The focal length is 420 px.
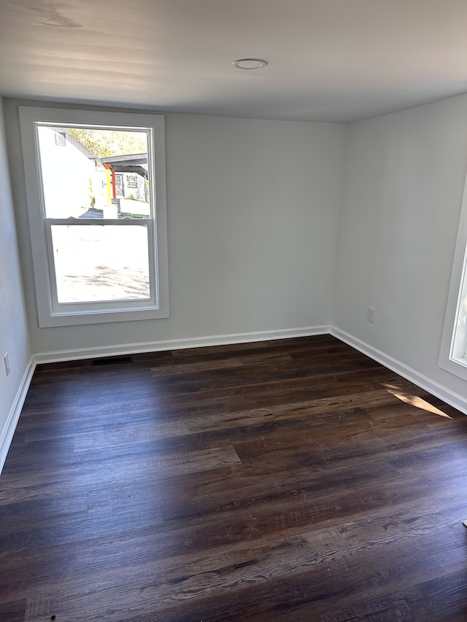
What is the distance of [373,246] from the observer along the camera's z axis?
13.1 ft

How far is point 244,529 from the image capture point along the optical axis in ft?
6.56

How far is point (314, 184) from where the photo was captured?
4.31 m

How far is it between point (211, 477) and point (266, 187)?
283cm

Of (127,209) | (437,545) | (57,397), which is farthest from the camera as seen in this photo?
(127,209)

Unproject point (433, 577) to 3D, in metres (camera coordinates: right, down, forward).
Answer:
(0.83, 1.11, 1.76)

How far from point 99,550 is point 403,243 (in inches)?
123

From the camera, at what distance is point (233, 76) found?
2.46 meters

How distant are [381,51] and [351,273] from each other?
8.46 ft

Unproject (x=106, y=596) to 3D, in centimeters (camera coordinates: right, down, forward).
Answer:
(-49, 111, 165)

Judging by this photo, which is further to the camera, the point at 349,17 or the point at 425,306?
the point at 425,306

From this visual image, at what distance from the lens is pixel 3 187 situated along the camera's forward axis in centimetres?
305

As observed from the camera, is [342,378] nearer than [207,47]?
No

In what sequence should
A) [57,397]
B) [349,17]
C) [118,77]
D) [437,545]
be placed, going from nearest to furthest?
[349,17] < [437,545] < [118,77] < [57,397]

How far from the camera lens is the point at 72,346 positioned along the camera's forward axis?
390cm

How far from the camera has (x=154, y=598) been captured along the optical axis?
1646 millimetres

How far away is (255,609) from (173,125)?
3545 millimetres

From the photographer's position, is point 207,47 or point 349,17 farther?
point 207,47

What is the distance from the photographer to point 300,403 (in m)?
3.21

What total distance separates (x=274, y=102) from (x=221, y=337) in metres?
2.23

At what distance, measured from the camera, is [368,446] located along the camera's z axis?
2682 millimetres

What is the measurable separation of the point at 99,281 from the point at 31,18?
8.22 feet

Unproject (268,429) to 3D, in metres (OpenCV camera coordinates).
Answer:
(0.24, 0.80, 2.84)
